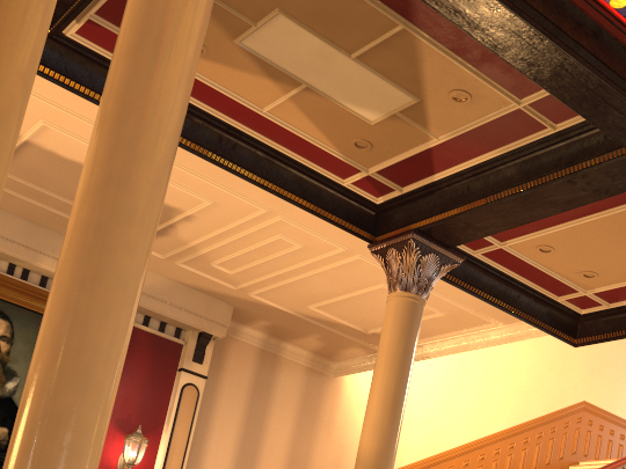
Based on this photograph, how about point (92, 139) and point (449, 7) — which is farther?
point (449, 7)

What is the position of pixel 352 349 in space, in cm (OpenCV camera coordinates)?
(56, 158, 1422)

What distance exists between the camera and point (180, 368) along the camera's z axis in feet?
43.4

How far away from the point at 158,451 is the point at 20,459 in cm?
921

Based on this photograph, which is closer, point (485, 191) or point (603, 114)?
point (603, 114)

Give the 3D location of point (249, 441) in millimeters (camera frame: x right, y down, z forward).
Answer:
(-880, 2844, 13912)

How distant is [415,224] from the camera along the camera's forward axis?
9338mm

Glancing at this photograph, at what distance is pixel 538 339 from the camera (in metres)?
17.7

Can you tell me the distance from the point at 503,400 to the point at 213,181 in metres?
8.49

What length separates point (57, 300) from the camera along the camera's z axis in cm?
414

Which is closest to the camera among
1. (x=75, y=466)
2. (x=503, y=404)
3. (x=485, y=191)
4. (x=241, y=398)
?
(x=75, y=466)

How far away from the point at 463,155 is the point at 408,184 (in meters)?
0.78

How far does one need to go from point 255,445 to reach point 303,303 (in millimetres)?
2362

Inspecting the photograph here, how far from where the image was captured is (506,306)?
10621mm

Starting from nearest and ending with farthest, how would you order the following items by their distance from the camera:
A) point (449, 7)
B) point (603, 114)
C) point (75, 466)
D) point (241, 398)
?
point (75, 466), point (449, 7), point (603, 114), point (241, 398)

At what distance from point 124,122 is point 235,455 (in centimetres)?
994

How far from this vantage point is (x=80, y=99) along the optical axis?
9.37 meters

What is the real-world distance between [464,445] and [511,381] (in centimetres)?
161

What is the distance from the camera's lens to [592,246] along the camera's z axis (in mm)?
9540

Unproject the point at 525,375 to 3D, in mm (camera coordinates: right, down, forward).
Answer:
(3705, 2392, 17322)

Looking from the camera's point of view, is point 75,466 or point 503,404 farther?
point 503,404

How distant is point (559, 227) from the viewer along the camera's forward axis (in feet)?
30.6

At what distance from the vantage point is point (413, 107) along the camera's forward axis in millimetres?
8099
